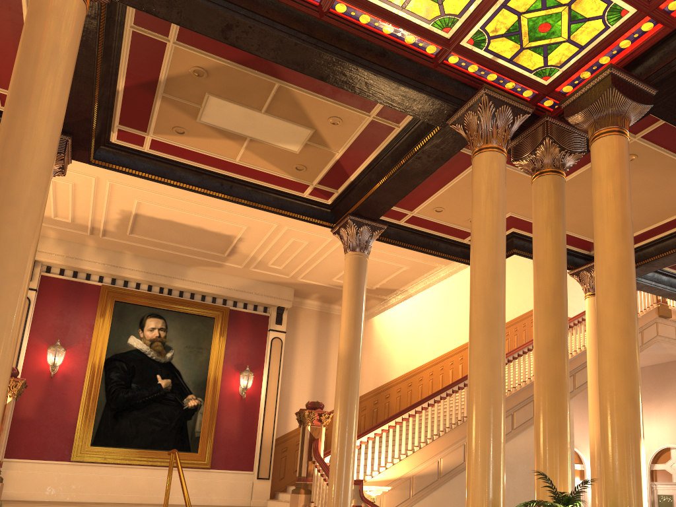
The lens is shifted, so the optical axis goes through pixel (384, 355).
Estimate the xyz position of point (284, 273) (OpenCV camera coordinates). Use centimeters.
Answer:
(-210, -173, 1209)

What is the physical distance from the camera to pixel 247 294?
12.4 metres

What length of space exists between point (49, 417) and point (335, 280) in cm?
603

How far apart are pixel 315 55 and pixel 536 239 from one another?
289 cm

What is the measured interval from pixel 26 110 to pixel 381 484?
7.26 metres

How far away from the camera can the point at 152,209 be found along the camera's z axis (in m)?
9.50

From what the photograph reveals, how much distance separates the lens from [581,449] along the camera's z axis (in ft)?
56.1

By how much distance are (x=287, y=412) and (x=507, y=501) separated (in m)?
5.24

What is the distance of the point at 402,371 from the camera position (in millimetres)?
14642

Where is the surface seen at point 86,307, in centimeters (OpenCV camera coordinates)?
(-581, -95, 1120)

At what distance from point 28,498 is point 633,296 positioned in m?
10.3

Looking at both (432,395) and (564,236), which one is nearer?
(564,236)

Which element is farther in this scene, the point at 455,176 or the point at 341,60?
the point at 455,176

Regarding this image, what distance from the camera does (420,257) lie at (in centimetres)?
1099

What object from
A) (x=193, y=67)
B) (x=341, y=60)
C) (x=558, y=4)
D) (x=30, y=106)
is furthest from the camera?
(x=193, y=67)

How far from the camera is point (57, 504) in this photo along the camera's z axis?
9.00 m

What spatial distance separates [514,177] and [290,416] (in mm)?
7468

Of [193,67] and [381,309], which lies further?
[381,309]

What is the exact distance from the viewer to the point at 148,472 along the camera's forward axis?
36.7ft

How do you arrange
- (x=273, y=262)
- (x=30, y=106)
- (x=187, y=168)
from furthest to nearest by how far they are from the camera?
(x=273, y=262), (x=187, y=168), (x=30, y=106)

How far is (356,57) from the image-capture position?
5506 millimetres

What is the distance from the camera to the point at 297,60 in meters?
5.49

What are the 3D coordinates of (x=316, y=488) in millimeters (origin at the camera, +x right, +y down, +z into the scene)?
(-981, 2004, 8687)
